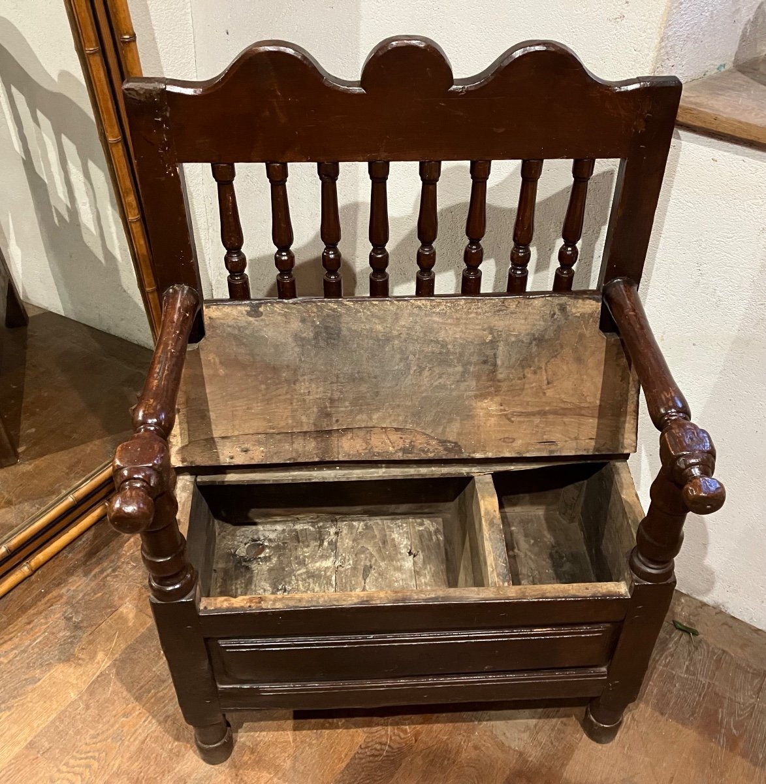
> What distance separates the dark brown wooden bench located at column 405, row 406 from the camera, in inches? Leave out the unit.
69.4
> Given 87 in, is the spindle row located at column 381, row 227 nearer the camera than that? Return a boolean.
True
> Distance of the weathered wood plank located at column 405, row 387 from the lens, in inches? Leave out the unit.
69.1
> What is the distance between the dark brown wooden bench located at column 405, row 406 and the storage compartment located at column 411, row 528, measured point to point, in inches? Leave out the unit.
10.5
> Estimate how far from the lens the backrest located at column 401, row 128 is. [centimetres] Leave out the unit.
157.2
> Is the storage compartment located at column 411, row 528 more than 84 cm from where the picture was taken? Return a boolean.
True
